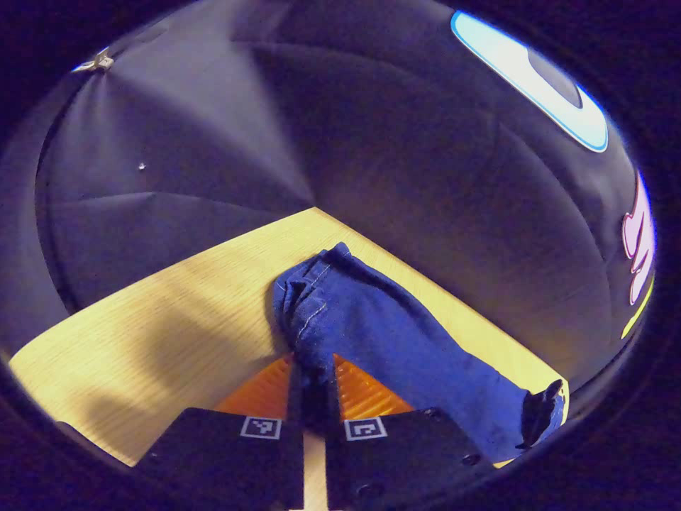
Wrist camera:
Question: Estimate the distance that separates the spot at <286, 132> and the cuffs near <306, 313>. Give it in centimetres.
Answer: 29.8

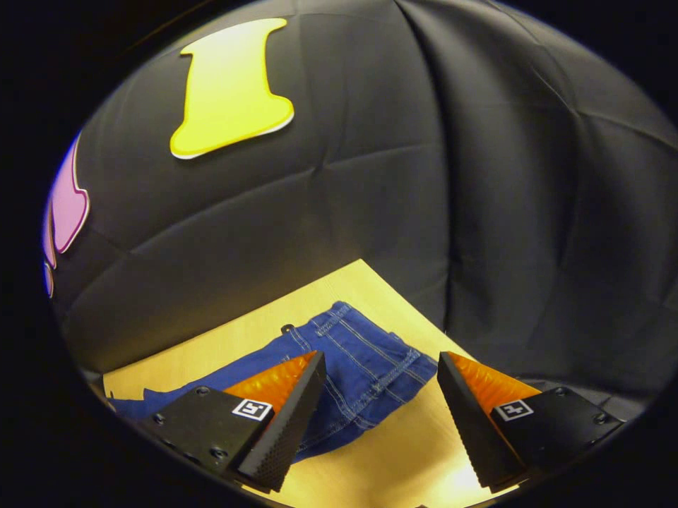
Question: Estimate the distance that separates the spot at <232, 178> and the spot at <534, 139>. Give it in centimetres.
Answer: 49.0

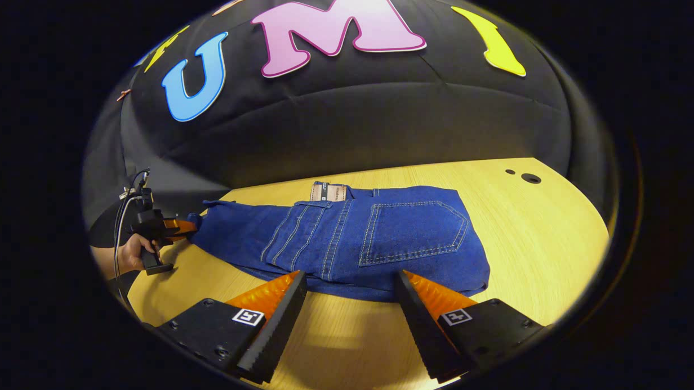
Question: Estimate the distance that separates the jeans near <345, 238> and the waist near <378, 238>. Give it in centimetres.
Answer: 4.2

